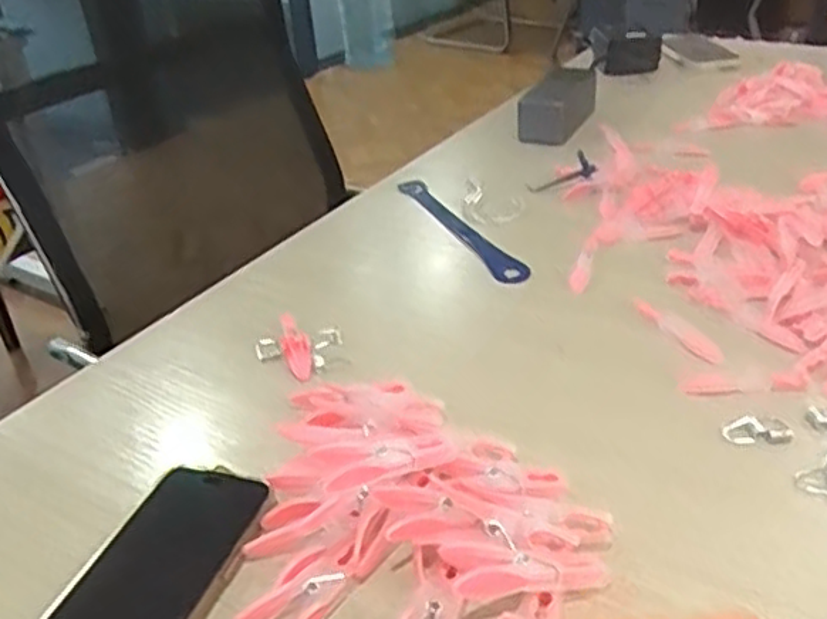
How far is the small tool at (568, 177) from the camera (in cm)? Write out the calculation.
Edges: (529, 191), (583, 152)
Physical size parallel to the image plane ≈ 6.4 cm
Size in pixels = sqrt((583 - 529)^2 + (191 - 152)^2) = 67 px
Focal length ≈ 820 px
Depth = focal length * physical size / size in pixels = 820 * 6.4 / 67 = 78.3 cm
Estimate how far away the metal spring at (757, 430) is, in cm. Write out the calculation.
Edges: (720, 433), (793, 431)
Physical size parallel to the image plane ≈ 4.2 cm
Size in pixels = sqrt((793 - 720)^2 + (433 - 431)^2) = 73 px
Depth = focal length * physical size / size in pixels = 820 * 4.2 / 73 = 47.2 cm
